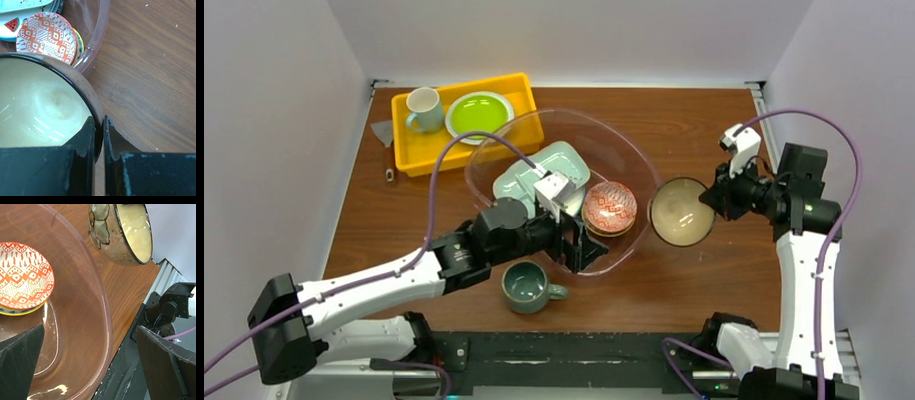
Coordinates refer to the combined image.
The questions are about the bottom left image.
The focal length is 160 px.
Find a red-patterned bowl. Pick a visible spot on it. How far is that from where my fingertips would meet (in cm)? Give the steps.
Where the fingertips would meet: at (89, 329), depth ≈ 14.8 cm
Red-patterned bowl: at (14, 275), depth ≈ 30.0 cm
Forward = object depth - fingertip depth = 30.0 - 14.8 = 15.2 cm
Right of the fingertips ≈ -15.1 cm
Down from the fingertips ≈ -7.7 cm
Straight-line distance = sqrt(forward^2 + right^2 + down^2) = sqrt(15.2^2 + (-15.1)^2 + (-7.7)^2) = 22.8 cm
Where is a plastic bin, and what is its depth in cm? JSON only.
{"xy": [101, 306], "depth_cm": 23.6}
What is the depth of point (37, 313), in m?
0.345
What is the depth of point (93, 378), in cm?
19.1
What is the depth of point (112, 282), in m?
0.478
